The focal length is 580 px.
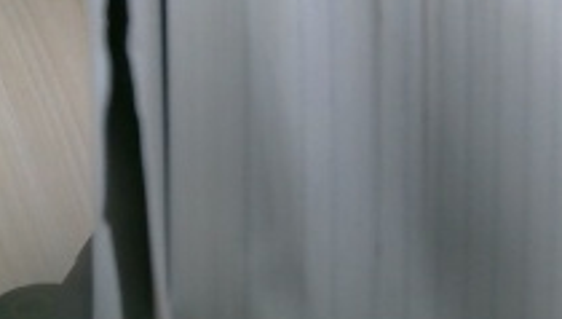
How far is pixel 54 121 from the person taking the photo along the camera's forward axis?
246 mm

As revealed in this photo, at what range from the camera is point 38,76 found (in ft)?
0.81

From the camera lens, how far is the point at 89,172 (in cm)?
24.6

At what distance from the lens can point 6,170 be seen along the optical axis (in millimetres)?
246

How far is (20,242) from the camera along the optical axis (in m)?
0.25

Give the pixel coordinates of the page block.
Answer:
[416,167]

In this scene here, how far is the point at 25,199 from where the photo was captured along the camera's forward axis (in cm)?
24.6

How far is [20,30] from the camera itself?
0.25m

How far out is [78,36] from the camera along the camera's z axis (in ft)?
0.81
